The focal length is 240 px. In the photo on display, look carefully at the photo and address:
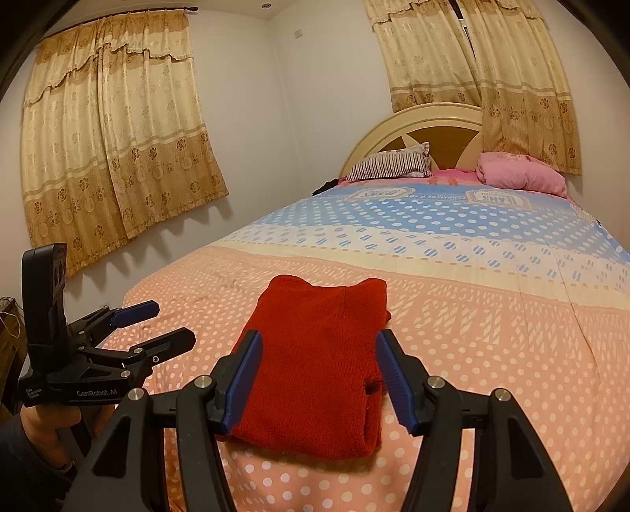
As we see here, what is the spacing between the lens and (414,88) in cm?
132.8

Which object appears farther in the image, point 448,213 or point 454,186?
point 454,186

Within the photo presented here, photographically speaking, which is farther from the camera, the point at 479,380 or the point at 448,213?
the point at 448,213

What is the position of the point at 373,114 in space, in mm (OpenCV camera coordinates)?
(464, -1297, 1661)

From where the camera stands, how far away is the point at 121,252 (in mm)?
1203

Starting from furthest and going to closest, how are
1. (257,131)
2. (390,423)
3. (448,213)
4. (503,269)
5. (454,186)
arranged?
(257,131), (454,186), (448,213), (503,269), (390,423)

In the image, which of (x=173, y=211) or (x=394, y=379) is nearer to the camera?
(x=394, y=379)

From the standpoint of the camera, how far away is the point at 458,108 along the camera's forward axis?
47.59 inches

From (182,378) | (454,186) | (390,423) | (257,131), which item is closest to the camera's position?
(390,423)

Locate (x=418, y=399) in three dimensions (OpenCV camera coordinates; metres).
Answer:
(0.034, 0.043, 0.068)

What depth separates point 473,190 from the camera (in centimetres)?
93.1

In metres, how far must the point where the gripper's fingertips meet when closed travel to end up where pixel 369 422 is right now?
0.089

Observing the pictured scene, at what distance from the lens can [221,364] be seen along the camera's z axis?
8.8 cm

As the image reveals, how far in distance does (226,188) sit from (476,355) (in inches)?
76.10

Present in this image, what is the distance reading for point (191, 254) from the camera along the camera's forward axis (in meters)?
0.856

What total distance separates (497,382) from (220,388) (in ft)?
0.862

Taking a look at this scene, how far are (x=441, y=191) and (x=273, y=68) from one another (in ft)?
7.048

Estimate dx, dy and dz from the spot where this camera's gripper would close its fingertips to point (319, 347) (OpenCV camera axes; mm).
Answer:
(2, 38, 103)

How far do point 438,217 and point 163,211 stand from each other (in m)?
1.579

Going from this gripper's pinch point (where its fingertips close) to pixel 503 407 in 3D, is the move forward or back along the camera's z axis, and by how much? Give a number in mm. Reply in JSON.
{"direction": "back", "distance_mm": 77}

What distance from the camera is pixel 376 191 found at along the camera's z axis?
3.970ft

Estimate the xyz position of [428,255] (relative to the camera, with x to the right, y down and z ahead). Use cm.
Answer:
(23.6, -3.4, 47.6)

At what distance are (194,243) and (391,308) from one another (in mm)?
1659

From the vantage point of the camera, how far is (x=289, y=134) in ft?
7.116

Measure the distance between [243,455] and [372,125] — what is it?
7.027 feet

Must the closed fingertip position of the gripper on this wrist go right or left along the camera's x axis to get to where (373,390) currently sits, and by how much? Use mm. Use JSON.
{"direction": "right", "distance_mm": 47}

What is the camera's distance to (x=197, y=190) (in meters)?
1.535
